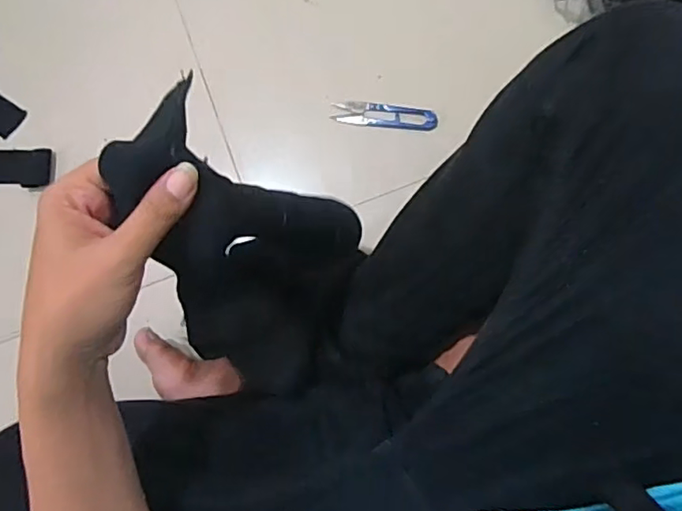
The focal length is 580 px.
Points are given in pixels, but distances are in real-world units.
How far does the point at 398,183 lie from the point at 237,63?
0.807 ft

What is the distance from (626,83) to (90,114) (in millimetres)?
590

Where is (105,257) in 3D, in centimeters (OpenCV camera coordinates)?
(-13.3, 0.1, 31.6)

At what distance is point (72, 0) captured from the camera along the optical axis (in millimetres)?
722

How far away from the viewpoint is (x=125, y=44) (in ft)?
2.332

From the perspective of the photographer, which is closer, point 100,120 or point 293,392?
point 293,392

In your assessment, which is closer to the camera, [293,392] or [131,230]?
[131,230]

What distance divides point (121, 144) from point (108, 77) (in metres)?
0.437

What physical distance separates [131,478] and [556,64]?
15.93 inches

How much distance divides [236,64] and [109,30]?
170mm

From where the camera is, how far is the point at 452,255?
19.15 inches

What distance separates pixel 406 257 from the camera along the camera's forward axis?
52.0cm

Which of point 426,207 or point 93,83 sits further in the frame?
point 93,83

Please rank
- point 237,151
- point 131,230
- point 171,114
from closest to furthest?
point 131,230, point 171,114, point 237,151

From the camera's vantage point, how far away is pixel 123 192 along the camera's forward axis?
1.106 ft

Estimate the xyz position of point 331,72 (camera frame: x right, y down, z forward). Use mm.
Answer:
(-13, -220, 703)

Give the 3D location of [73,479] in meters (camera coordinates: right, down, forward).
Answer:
(-0.164, 0.137, 0.338)

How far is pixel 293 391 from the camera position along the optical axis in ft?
1.769

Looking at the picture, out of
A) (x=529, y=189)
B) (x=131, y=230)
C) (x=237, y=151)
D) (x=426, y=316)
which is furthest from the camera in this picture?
(x=237, y=151)

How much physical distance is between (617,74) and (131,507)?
416 mm

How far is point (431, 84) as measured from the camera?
2.230 feet

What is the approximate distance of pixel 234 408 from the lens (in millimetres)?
516

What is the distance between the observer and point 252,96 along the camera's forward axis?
27.71 inches
